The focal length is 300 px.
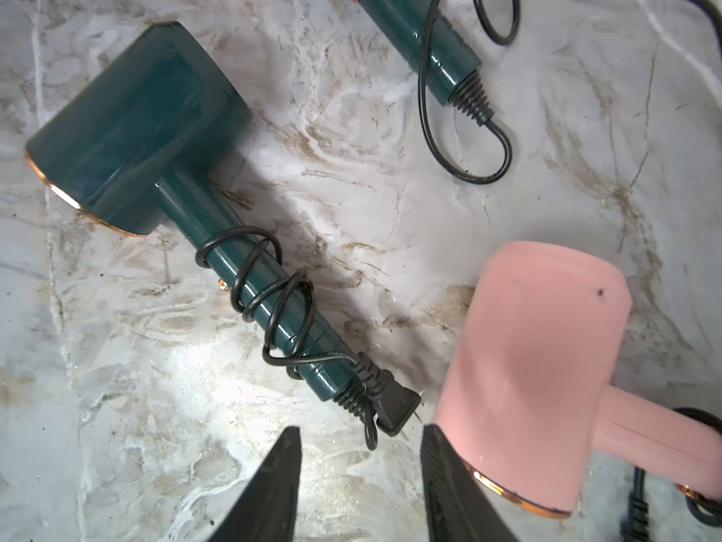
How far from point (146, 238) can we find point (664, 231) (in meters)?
0.376

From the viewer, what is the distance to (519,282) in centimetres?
15.4

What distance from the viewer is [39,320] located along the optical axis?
0.241m

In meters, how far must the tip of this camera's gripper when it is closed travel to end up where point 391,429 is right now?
0.092

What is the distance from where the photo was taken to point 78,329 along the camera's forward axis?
0.779ft

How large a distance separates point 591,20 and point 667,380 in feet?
0.790

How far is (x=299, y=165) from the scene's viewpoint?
23.1cm

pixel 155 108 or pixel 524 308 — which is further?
pixel 155 108

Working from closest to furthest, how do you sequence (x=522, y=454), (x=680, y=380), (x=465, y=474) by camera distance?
(x=465, y=474) < (x=522, y=454) < (x=680, y=380)

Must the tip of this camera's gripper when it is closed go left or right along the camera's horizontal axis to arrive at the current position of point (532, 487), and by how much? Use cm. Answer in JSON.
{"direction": "right", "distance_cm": 7.5}

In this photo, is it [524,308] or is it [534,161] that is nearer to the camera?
[524,308]

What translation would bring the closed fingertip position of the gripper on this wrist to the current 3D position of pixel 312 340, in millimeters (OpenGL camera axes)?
(-30, 11, -89)

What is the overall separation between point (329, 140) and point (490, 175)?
12.2cm

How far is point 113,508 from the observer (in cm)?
22.5

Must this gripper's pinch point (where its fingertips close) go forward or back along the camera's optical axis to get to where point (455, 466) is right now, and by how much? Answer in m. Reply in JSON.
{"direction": "back", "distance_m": 0.020}

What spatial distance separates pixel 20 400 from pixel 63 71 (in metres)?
0.252

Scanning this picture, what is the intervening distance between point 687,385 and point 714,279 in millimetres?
68

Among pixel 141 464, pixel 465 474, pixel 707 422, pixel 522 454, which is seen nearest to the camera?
pixel 465 474

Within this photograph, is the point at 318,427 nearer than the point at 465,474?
No

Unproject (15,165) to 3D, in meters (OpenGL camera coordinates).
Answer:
(-0.288, 0.082, -0.252)

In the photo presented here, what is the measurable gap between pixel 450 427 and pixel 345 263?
119mm

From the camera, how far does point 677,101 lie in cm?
21.1

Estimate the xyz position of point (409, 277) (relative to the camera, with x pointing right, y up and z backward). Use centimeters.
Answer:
(3.5, -0.4, -21.9)

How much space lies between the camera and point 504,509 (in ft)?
0.668

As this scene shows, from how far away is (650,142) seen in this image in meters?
0.211

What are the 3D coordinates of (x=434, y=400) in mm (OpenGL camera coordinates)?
(51, -84, -212)

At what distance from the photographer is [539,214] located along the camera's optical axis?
0.214m
